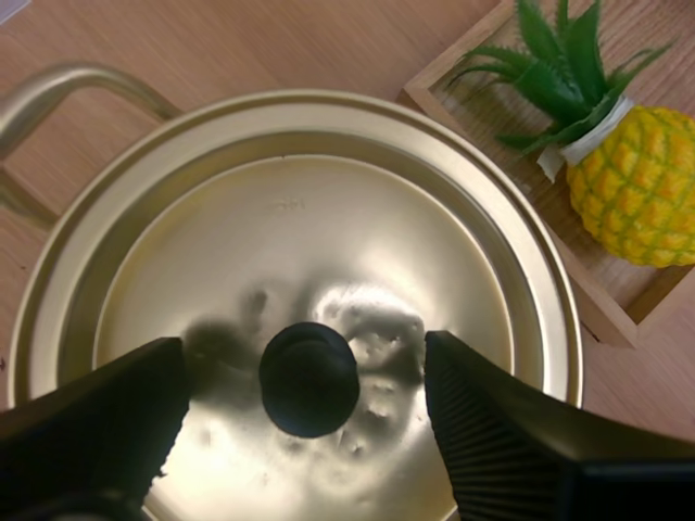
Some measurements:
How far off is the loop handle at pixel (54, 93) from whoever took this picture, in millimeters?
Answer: 108
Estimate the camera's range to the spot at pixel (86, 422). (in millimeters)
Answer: 76
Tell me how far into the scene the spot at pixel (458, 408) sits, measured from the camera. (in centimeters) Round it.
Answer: 9
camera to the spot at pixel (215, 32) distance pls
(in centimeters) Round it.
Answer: 20
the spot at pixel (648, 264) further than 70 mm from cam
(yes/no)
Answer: Yes.
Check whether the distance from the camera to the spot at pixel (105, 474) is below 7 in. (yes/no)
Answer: Yes.
